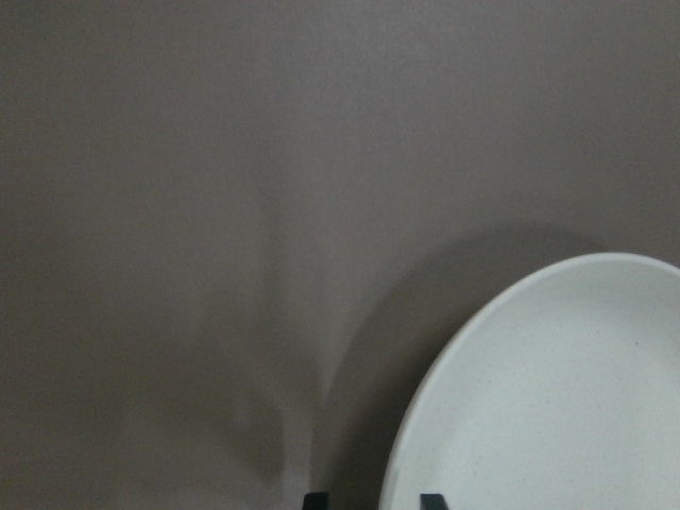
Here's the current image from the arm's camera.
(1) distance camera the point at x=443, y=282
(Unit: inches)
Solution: The depth is 7.6 inches.
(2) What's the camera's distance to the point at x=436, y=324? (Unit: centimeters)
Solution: It's roughly 19.1 centimeters from the lens.
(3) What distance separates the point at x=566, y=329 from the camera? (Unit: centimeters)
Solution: About 20.3 centimeters from the camera.
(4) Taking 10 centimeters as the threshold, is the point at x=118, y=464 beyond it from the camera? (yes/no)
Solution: yes
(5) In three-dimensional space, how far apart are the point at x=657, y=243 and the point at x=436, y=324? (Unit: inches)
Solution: roughly 4.9 inches
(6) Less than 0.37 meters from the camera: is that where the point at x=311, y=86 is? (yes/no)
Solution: yes
